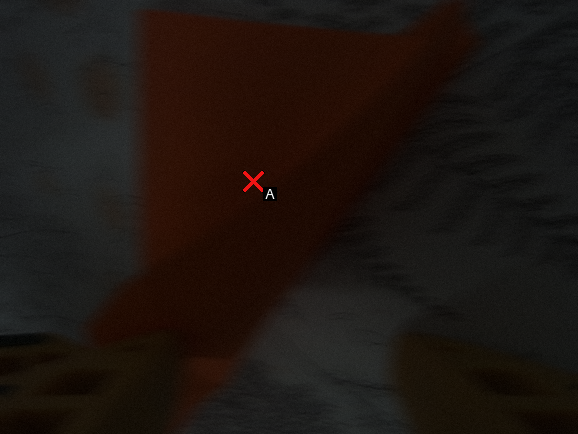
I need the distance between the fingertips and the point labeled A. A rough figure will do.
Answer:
roughly 44mm
